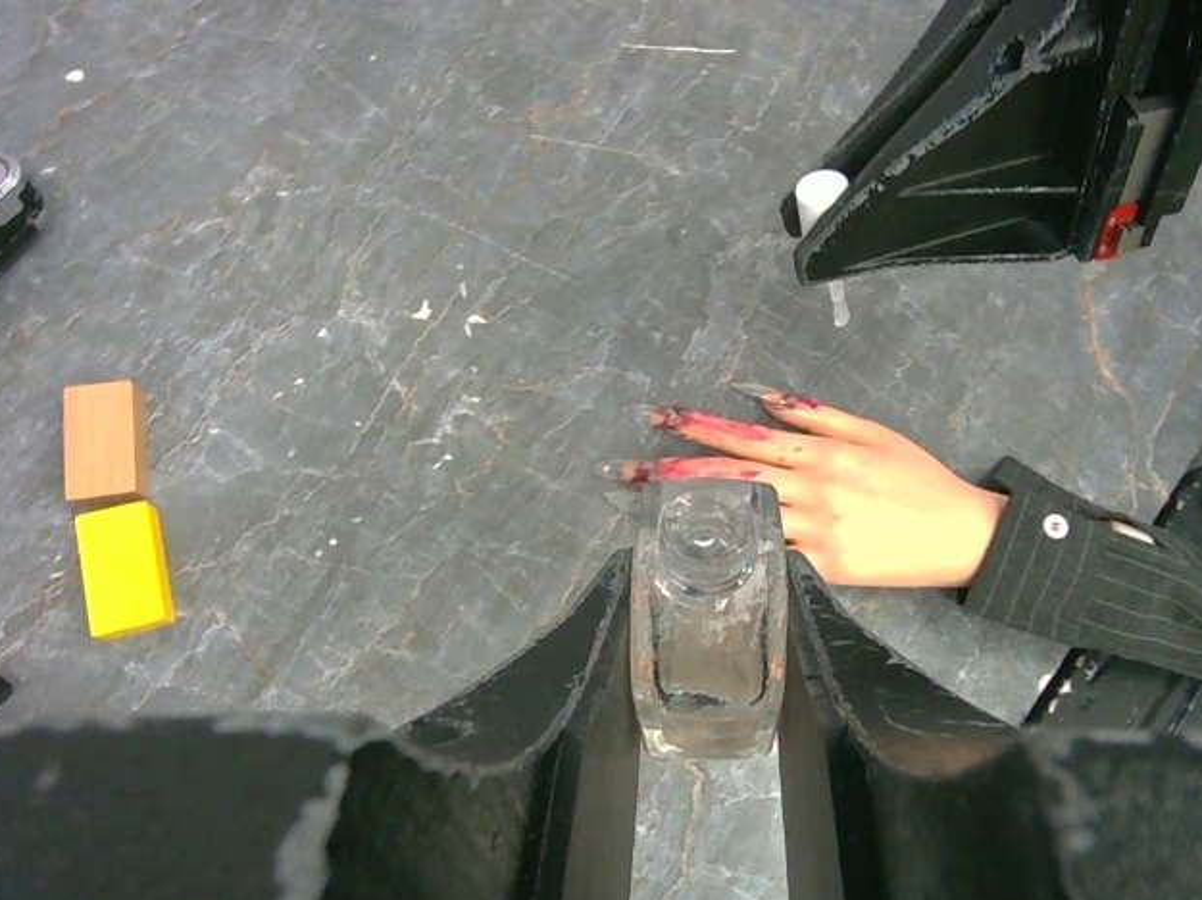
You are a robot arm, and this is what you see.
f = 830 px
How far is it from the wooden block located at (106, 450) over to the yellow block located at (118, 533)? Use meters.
Close to 0.036 meters.

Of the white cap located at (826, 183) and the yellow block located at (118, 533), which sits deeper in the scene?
That's the yellow block.

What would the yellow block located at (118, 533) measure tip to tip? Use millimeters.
50 millimeters end to end.

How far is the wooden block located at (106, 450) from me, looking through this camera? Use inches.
13.2 inches from the camera.

